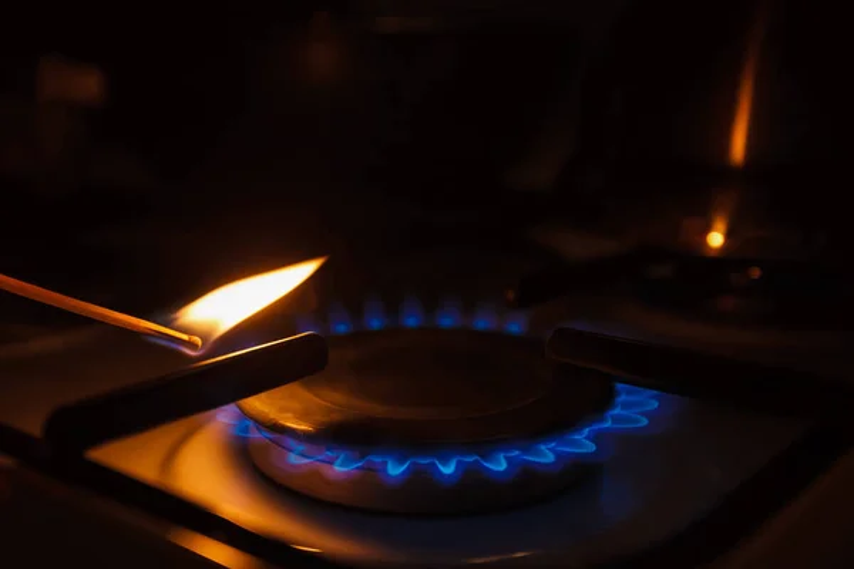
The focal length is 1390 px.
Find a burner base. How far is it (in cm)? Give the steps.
Position in the image: (413, 484)
Edges: (256, 467), (589, 472)
Span in pixels = √((589 - 256)² + (472 - 467)²) = 333 px
Actual span ≈ 7.1 cm
Depth = focal length · actual span / span in pixels = 1390 · 7.1 / 333 = 29.6 cm
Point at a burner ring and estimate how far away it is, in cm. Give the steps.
Position in the image: (426, 426)
Edges: (221, 417), (656, 404)
Span in pixels = √((656 - 221)² + (417 - 404)²) = 435 px
Actual span ≈ 9.6 cm
Depth = focal length · actual span / span in pixels = 1390 · 9.6 / 435 = 30.7 cm
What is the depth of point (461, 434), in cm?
29.8
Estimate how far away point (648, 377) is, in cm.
31.9
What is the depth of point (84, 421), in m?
0.280
